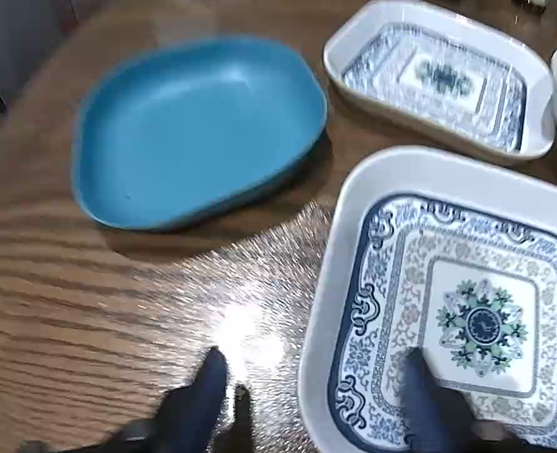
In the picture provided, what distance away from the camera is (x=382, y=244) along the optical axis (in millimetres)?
163

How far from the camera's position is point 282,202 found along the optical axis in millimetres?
182

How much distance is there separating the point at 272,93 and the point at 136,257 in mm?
118

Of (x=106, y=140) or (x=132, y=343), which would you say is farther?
(x=106, y=140)

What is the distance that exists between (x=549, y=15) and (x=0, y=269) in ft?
1.864

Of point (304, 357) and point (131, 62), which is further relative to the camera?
point (131, 62)

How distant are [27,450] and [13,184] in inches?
7.69

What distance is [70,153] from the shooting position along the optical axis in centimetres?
21.3

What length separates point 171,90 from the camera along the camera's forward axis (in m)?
0.224

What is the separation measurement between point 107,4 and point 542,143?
425mm

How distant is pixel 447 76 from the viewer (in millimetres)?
229

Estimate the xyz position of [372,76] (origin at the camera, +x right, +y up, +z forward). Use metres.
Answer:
(0.057, 0.096, 0.226)

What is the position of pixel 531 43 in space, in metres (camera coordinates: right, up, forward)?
(0.231, 0.181, 0.276)

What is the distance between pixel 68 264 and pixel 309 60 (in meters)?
0.196

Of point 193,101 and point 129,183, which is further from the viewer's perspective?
point 193,101

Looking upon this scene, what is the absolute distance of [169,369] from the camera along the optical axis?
0.142m

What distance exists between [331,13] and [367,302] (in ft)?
0.826

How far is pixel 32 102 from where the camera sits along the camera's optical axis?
0.825 ft

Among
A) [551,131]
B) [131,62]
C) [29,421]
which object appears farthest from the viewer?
[131,62]

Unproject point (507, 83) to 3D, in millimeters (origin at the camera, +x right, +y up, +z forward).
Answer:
(161, 108, 228)

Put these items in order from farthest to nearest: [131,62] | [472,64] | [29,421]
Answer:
[472,64], [131,62], [29,421]

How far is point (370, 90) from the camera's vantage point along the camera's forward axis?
21.9cm

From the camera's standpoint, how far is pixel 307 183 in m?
0.187
